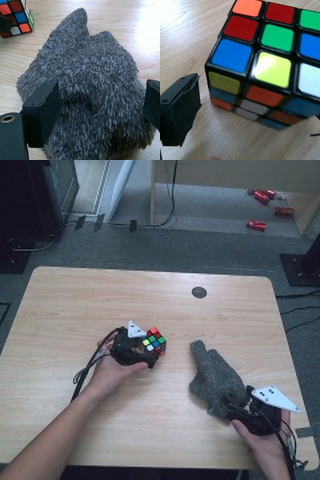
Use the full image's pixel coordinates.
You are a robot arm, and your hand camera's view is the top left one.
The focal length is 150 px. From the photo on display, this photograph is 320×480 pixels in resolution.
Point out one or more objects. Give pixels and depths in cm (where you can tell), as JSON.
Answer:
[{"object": "cube", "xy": [12, 15], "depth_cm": 24.2}, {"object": "grey fuzzy mitten", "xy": [92, 57]}]

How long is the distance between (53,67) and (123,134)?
8.6cm

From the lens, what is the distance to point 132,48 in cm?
20.9

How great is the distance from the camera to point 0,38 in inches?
10.71

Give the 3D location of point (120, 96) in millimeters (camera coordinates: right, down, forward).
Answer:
(27, 11, 94)

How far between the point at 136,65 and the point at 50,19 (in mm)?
198

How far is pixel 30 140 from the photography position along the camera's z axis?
2.85 inches

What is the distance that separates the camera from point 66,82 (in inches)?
4.30

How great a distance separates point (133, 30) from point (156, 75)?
0.100m

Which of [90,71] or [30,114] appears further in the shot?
[90,71]

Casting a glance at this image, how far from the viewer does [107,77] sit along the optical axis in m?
0.103

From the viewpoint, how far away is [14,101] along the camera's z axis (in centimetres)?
18.0

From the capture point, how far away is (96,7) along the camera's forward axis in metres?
0.303

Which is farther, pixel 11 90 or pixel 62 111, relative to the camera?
pixel 11 90

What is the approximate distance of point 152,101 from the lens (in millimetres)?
85

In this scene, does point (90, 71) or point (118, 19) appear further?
point (118, 19)

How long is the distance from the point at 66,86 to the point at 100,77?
0.085ft

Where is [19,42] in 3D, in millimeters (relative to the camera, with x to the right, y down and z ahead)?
(-105, -65, 257)
